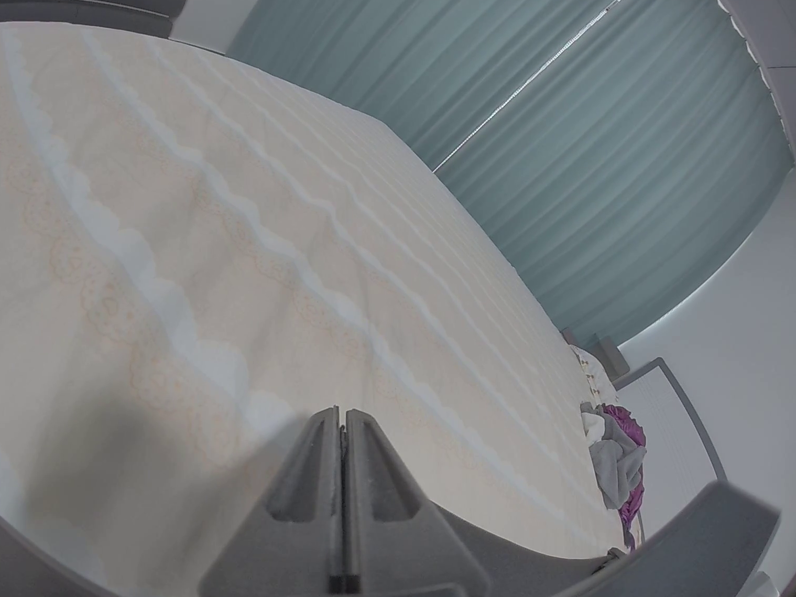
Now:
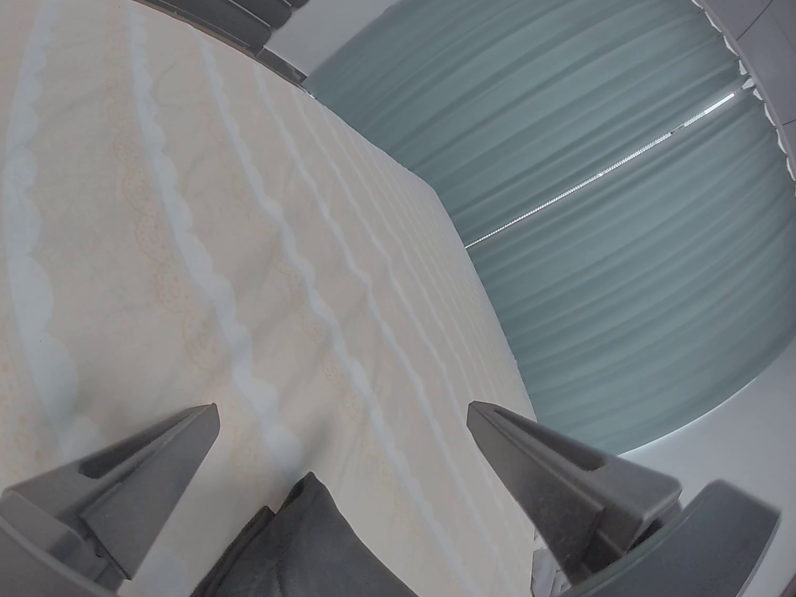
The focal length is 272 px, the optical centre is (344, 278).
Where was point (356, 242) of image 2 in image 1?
[305, 173]
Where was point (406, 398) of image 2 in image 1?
[411, 321]
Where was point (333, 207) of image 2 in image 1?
[267, 144]
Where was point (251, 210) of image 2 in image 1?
[163, 161]
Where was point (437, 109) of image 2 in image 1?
[364, 42]
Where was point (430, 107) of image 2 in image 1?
[356, 43]
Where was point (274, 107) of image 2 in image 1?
[177, 67]
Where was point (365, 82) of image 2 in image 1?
[283, 38]
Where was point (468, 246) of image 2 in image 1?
[436, 167]
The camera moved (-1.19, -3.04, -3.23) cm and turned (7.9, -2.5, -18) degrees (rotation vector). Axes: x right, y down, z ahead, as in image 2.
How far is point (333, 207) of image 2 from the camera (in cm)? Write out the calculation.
Same point in image 1: (267, 144)
Lens distortion: too large to triangulate
Estimated depth ≈ 28.0 cm
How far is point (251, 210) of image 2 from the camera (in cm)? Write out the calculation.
Same point in image 1: (163, 161)
Lens distortion: too large to triangulate
Estimated depth ≈ 18.0 cm
